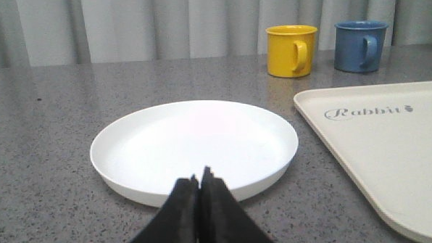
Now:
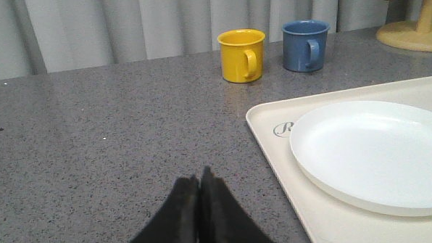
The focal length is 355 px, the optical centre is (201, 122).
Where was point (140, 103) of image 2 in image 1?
[179, 88]
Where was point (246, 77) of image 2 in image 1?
[293, 71]
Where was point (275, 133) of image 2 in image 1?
[326, 116]
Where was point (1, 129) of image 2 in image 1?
[39, 99]
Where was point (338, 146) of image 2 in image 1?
[401, 131]
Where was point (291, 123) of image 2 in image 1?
[345, 110]
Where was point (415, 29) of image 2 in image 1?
out of view
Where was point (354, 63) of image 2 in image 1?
[414, 68]
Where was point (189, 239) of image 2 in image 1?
on the gripper
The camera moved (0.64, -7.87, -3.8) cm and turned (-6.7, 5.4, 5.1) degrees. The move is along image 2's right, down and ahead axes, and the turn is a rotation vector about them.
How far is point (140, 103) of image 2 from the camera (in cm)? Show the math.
Same point in image 1: (179, 88)
Lens distortion: small
Without the rotation = (179, 88) rotated by (6.7, -5.4, -5.1) degrees = (139, 49)
Parallax in y = 49 - 103 = -54 px
Pixels from centre = 49 - 122 = -73 px
Depth = (focal length × move down - pixels from centre × move ahead) / parallax = (355 × (-7.87) - (-73) × (-3.8)) / (-54) = (-2793.85 - 277.4) / (-54) = -3071.25 / (-54) = 56.9 cm
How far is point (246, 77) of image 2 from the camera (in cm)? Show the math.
Same point in image 1: (293, 71)
Lens distortion: small
Without the rotation = (293, 71) rotated by (6.7, -5.4, -5.1) degrees = (253, 23)
Parallax in y = 23 - 77 = -54 px
Pixels from centre = 23 - 122 = -99 px
Depth = (focal length × move down - pixels from centre × move ahead) / parallax = (355 × (-7.87) - (-99) × (-3.8)) / (-54) = (-2793.85 - 376.2) / (-54) = -3170.05 / (-54) = 58.7 cm
